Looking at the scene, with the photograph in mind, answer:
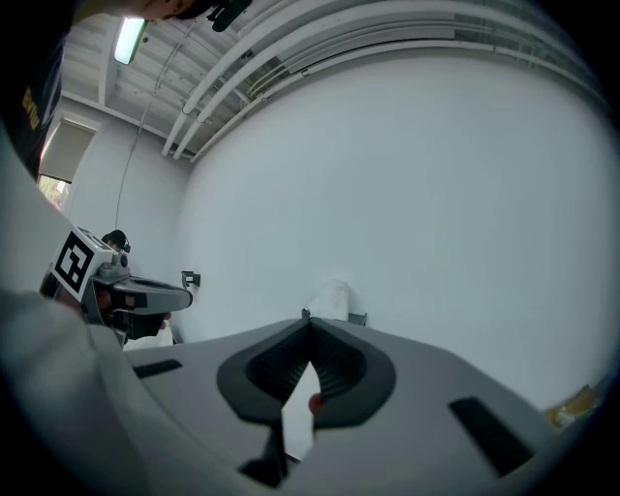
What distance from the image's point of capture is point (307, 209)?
54.0 centimetres

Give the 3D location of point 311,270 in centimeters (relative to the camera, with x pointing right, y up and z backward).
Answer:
(0.4, -8.2, -49.3)

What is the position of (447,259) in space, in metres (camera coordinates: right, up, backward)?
(0.362, -0.033, -0.304)

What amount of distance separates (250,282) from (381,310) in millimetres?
541

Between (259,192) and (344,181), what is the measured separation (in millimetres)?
443

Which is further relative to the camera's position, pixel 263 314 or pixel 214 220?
pixel 214 220

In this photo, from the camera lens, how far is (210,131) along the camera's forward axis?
144.9 cm

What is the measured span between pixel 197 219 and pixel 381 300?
4.814 ft

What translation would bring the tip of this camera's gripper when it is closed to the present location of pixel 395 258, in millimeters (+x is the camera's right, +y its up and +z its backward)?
(245, 21, -266)

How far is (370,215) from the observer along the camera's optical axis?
42.4 cm

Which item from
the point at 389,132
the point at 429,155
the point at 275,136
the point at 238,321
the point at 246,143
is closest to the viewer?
the point at 429,155

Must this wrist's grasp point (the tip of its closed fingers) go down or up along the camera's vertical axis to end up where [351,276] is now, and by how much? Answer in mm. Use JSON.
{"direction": "down", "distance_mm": 37}

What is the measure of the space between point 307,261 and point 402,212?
33.9 cm

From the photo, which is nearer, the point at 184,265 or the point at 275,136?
the point at 275,136

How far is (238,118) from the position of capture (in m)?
1.082

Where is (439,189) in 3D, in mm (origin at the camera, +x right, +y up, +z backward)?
(377, 167, -330)

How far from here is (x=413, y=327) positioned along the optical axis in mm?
318

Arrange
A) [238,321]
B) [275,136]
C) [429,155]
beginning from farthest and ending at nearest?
1. [275,136]
2. [238,321]
3. [429,155]

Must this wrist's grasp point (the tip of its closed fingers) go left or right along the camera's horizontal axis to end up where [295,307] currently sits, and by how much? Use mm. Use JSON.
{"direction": "left", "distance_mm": 44}

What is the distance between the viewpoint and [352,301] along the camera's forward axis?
41.2cm

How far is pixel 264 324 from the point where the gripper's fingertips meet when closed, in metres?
0.555

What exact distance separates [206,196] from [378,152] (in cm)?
131.0

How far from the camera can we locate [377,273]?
39.1 cm

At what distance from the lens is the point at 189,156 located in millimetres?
1539

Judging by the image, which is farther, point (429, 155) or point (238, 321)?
point (238, 321)

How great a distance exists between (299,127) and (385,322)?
930mm

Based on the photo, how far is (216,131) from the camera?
1492 millimetres
